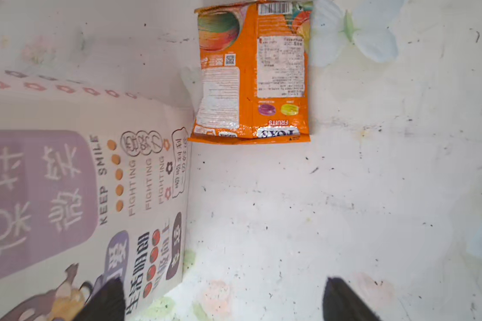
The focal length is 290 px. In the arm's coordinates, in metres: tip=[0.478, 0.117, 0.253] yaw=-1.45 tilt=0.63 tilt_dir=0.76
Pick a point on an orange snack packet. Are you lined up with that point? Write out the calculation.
Orange snack packet: at (253, 34)
Spot straight below the gripper: (307, 185)
Offset right in the picture ≈ -0.050 m
Offset up in the picture ≈ 0.149 m
Picture right, in the arm's axes = (cos(yaw), sin(yaw)) = (cos(-1.45), sin(-1.45)) = (0.121, -0.993)
Picture up, in the arm's axes = (-sin(yaw), cos(yaw)) = (0.993, 0.121)
Move = offset right × picture right + offset up × picture up = -0.050 × (0.121, -0.993) + 0.149 × (0.993, 0.121) = (0.142, 0.068) m
New position = tip + move = (0.478, 0.117) + (0.142, 0.068) = (0.620, 0.185) m
Length of the move = √(0.142² + 0.068²) = 0.157 m
Lined up (within 0.02 m)? 0.157 ≥ 0.02, so no
